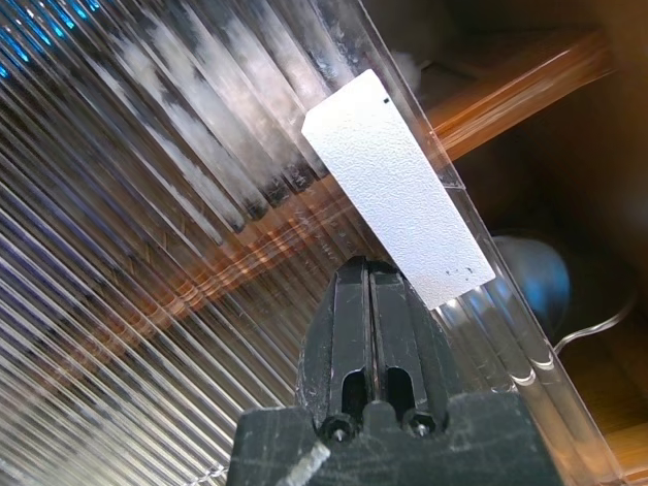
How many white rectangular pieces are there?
There is one white rectangular piece.
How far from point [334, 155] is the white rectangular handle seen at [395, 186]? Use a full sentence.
The direct distance between the white rectangular handle seen at [395, 186] and point [334, 155] works out to 16 millimeters.
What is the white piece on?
A clear ribbed panel
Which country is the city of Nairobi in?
Kenya
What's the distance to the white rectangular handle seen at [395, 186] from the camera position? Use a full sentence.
The white rectangular handle seen at [395, 186] appears at a camera distance of 94 millimeters.
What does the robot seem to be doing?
Reaching toward a clear ribbed panel
